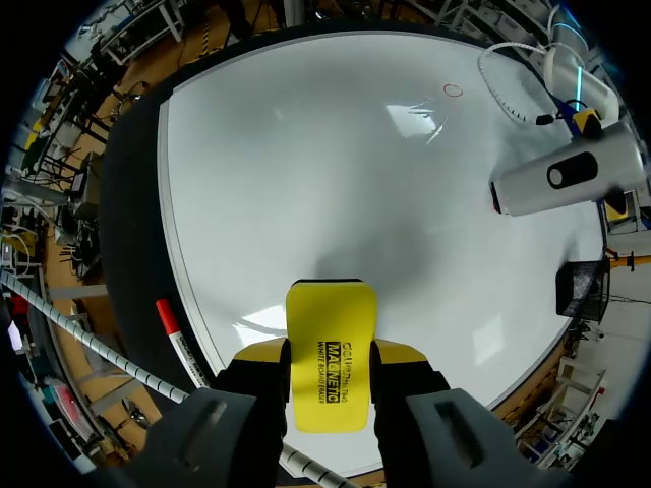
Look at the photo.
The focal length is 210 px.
### Tell me the distance from the camera to point x=282, y=255. Answer in a sentence.
It's about 17.4 centimeters away.

### Range to point x=354, y=231? Answer in a sentence.
The camera is 17.8 centimeters from point x=354, y=231.

### How far from the camera would you say point x=182, y=135 is? Tell me briefly.
Roughly 17.9 centimeters.

### Give me the range from the camera to point x=284, y=169. Answer in a sentence.
That's 17.9 centimeters.

### What's the camera's distance to point x=345, y=149? Tell me briefly.
Estimated at 18.3 centimeters.

### What's the depth to point x=398, y=128? Tell me briefly.
Depth: 18.7 centimeters.

### What's the z-distance of point x=260, y=194 from the camera? Tell me briefly.
Maybe 17.7 centimeters.

